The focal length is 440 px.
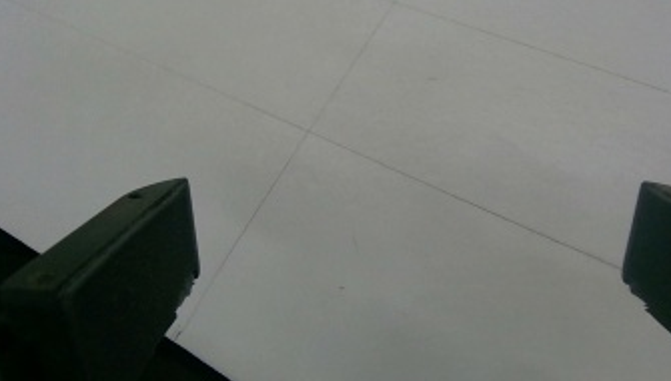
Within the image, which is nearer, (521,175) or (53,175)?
(521,175)

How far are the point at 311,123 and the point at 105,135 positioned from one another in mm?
109

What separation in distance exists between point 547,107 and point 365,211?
0.10 metres

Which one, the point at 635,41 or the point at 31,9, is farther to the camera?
the point at 31,9

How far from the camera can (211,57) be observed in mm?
243

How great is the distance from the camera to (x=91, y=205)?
0.22m

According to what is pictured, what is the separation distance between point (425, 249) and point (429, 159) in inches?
1.69

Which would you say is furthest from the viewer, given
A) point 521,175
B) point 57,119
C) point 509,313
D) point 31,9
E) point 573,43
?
point 31,9

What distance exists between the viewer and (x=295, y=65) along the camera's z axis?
0.23 m

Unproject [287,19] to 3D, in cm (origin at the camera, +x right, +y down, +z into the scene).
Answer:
(-2.7, -9.7, 24.6)

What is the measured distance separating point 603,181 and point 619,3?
107mm

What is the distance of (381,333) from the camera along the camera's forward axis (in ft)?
0.57

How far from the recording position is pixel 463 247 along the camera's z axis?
0.598ft

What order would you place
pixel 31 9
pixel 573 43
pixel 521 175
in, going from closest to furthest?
pixel 521 175
pixel 573 43
pixel 31 9

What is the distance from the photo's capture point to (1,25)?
0.910 feet

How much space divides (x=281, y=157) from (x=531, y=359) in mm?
138

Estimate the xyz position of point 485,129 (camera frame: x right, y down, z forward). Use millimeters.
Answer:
(71, -29, 201)

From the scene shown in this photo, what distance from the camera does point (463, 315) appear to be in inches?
6.78

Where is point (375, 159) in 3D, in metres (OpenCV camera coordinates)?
(0.019, -0.015, 0.204)

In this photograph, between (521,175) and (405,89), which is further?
(405,89)

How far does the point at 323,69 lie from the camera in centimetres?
22.9

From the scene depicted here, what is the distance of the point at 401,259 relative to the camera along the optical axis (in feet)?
0.61

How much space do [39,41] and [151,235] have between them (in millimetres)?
256
